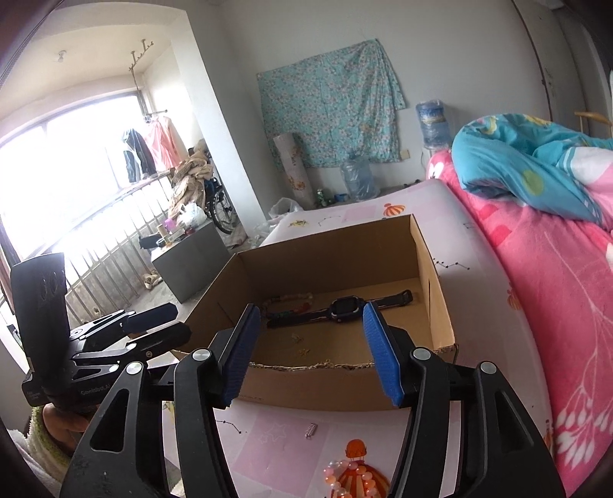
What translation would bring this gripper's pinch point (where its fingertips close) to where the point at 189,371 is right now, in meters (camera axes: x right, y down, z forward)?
(-0.042, 0.003, -0.067)

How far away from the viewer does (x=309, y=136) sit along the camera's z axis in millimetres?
2012

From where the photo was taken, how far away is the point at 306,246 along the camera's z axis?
1.182 ft

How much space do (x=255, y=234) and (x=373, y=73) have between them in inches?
69.98

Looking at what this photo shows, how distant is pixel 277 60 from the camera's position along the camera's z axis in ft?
5.392

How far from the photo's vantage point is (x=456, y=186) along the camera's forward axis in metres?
0.544

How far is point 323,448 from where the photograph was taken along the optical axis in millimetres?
178

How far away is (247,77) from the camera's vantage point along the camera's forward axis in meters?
1.784

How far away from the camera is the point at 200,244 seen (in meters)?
1.528

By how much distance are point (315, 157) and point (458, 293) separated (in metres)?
2.075

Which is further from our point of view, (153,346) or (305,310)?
(305,310)

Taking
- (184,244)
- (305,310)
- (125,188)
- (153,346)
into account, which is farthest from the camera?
(125,188)

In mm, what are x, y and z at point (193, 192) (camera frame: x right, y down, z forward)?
(-1086, -530, 1872)

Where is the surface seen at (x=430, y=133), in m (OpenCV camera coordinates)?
(0.942, -0.955, 1.561)

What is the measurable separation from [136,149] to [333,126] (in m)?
1.914

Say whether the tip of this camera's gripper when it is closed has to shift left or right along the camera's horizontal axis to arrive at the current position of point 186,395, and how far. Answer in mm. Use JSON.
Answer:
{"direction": "left", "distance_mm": 39}

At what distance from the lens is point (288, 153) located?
1983 mm

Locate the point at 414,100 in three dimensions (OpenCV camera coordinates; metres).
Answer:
(0.861, -1.281, 1.570)

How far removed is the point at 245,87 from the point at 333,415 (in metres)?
2.451

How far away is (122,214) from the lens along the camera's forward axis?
1793 mm

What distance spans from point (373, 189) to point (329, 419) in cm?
206.0

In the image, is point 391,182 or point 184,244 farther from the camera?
point 391,182

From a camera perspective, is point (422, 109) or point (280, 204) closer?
point (422, 109)

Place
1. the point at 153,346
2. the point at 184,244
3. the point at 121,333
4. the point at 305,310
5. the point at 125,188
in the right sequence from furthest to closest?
the point at 125,188, the point at 184,244, the point at 305,310, the point at 121,333, the point at 153,346

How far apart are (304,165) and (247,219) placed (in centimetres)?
75.9

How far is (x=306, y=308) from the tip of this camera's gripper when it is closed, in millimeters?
251

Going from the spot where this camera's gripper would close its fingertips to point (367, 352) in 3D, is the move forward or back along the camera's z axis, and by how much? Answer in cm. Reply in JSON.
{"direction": "forward", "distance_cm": 13.8}
